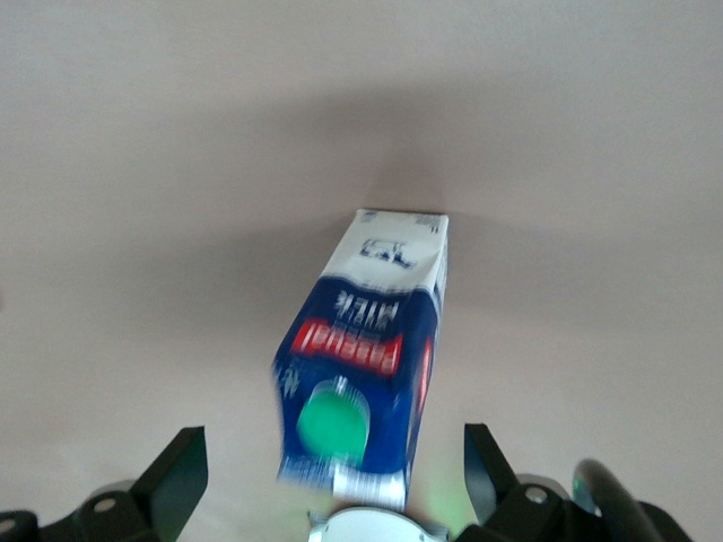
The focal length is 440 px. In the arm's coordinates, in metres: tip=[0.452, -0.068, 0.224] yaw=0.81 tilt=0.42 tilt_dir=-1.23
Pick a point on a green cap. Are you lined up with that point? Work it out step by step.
Green cap: at (332, 426)
Spot straight below the gripper: (363, 343)
Error right in the picture: about -0.008 m
Error up in the picture: about -0.021 m
Picture right, in the arm's axes = (cos(yaw), sin(yaw)) = (cos(0.81), sin(0.81)) = (0.689, 0.724)
Picture up, in the arm's axes = (-sin(yaw), cos(yaw)) = (-0.724, 0.689)
Move = error right * picture right + error up * picture up = -0.008 * (0.689, 0.724) + (-0.021) * (-0.724, 0.689) = (0.010, -0.020) m
New position = tip + move = (0.452, -0.068) + (0.010, -0.020) = (0.462, -0.088) m
Distance to move = sqrt(0.010^2 + (-0.020)^2) = 0.022 m
Lined up (within 0.02 m)? 0.022 >= 0.02, so no
